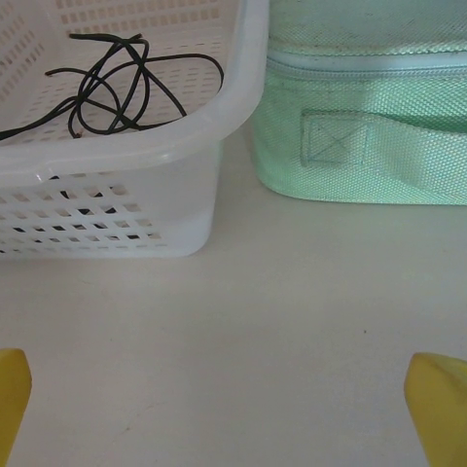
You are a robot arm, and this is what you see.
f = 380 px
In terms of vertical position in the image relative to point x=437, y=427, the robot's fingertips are further up.
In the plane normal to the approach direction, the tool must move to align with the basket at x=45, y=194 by 7 cm left and 2 cm up.
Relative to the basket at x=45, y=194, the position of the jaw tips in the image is lower.
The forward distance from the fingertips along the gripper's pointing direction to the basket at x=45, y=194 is 7 cm.
